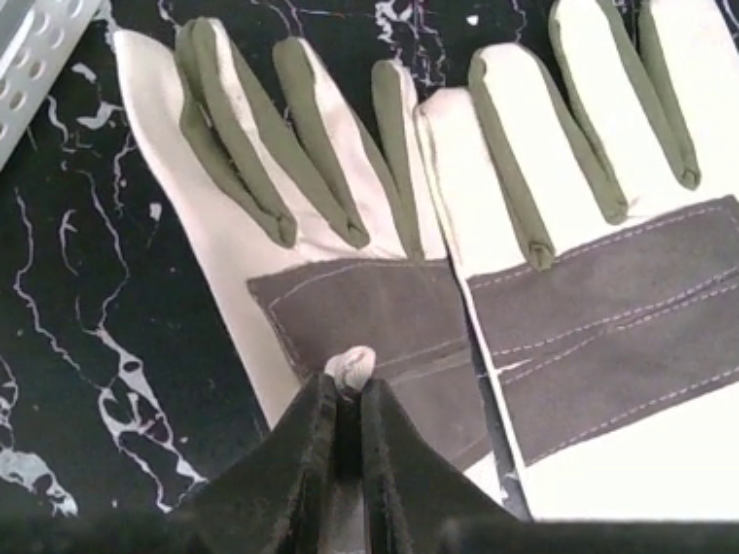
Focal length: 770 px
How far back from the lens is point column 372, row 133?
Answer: 31.9 centimetres
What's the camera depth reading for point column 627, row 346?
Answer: 30.7 centimetres
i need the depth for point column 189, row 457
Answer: 31.3 centimetres
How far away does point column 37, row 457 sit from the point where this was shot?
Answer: 31.4 centimetres
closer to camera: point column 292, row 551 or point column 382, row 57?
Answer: point column 292, row 551
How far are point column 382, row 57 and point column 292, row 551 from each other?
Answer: 28.2 centimetres
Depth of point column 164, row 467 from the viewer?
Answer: 31.3 centimetres
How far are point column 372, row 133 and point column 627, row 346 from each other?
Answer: 13.5 centimetres
